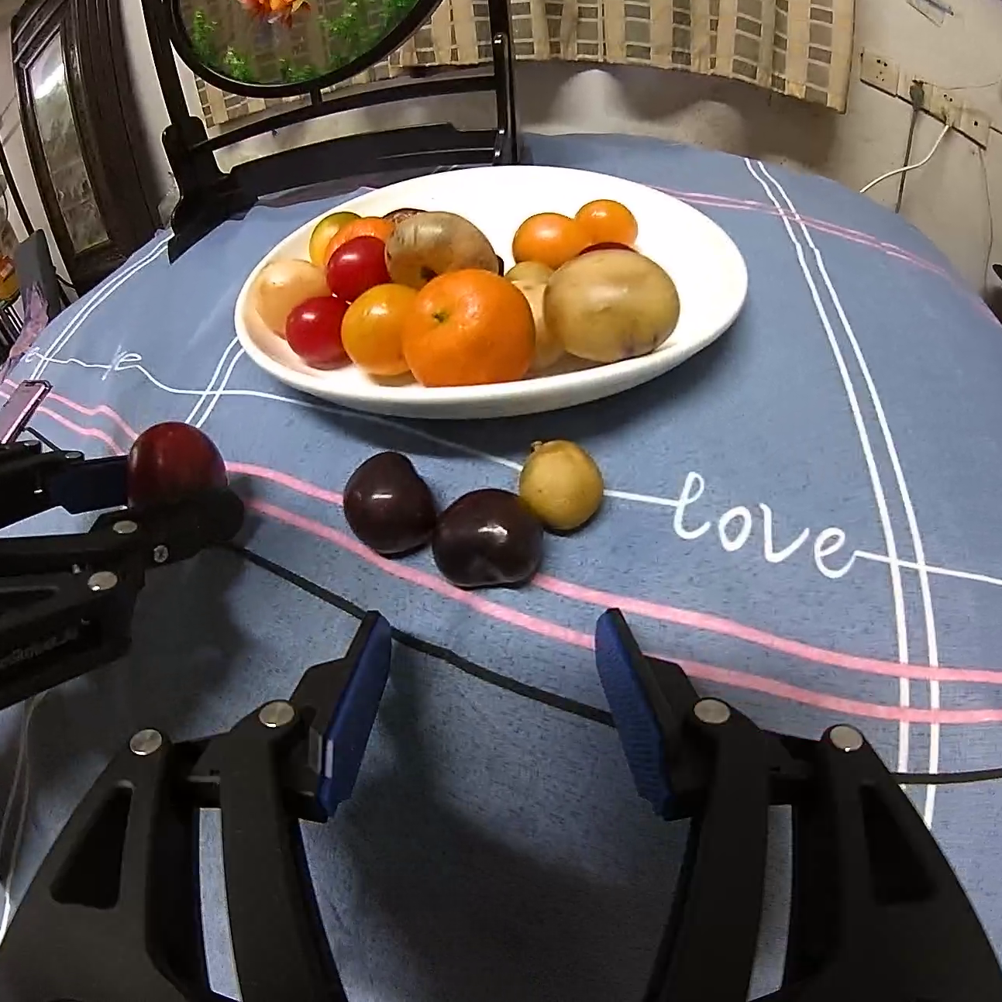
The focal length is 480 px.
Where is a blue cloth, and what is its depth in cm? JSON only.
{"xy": [852, 429], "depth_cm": 15.3}
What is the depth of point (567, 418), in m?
0.173
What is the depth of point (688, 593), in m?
0.128
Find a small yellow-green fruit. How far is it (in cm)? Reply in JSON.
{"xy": [562, 485], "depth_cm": 13.6}
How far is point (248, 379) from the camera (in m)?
0.205
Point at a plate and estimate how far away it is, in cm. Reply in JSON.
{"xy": [705, 251], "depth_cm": 20.5}
